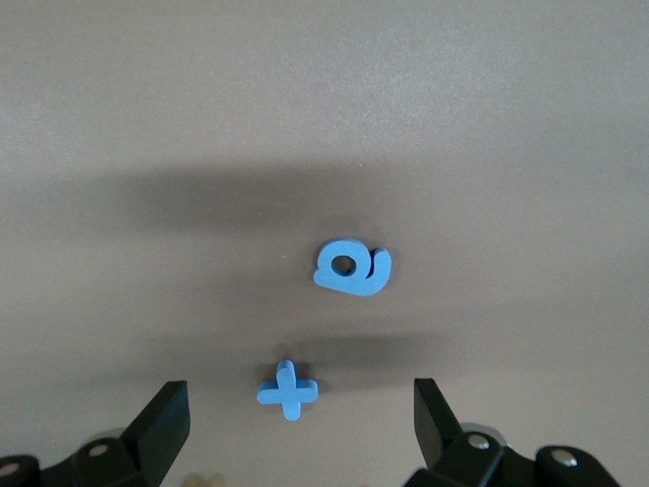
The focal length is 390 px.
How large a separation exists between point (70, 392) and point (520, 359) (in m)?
0.23

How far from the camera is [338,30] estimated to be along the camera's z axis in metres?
0.16

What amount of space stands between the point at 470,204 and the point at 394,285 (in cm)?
5.0

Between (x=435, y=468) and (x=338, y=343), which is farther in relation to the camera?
(x=338, y=343)

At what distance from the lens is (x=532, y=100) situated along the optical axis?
0.16m

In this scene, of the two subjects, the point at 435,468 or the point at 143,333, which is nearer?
the point at 435,468

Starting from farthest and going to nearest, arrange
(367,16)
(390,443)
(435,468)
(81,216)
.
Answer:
(390,443) → (81,216) → (367,16) → (435,468)

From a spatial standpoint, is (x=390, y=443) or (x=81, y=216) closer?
(x=81, y=216)

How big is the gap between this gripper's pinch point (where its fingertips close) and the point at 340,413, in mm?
50

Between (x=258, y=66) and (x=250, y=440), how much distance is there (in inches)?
7.19

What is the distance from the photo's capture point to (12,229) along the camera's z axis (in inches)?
6.97

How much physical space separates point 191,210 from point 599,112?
181 millimetres

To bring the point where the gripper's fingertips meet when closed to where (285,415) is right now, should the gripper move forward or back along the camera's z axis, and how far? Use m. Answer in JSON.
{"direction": "forward", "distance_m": 0.030}

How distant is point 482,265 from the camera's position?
0.18 metres

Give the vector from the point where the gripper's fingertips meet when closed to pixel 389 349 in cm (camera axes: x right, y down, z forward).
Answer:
(4.2, -0.9, 2.9)

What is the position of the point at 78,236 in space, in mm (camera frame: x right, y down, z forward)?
(-113, -4, 178)

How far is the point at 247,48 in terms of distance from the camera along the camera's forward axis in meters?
0.16

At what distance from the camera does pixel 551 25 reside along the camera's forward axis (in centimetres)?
15.6

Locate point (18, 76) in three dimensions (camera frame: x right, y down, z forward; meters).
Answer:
(-0.128, -0.070, 0.161)

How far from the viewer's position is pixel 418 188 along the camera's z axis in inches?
6.80

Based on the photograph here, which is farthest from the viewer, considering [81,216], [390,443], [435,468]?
[390,443]

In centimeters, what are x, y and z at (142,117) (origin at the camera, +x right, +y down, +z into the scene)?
(-7.8, -5.4, 16.5)

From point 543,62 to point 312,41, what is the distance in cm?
9.5

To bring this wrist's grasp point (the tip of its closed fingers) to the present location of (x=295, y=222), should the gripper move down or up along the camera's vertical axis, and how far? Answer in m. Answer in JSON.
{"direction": "up", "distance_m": 0.070}

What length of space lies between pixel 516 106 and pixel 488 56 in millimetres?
24

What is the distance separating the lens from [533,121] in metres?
0.17

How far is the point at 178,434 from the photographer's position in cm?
13.9
